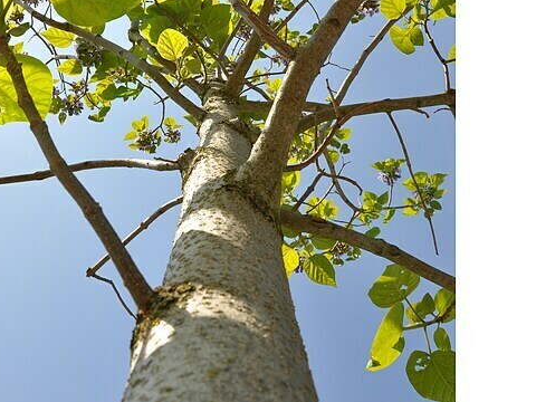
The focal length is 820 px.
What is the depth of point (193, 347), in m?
0.871
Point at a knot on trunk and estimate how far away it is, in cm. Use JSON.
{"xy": [159, 307], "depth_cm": 97.5}
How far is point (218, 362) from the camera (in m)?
0.844
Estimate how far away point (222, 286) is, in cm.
98.5
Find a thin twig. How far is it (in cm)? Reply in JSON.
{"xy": [72, 181], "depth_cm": 108.3}
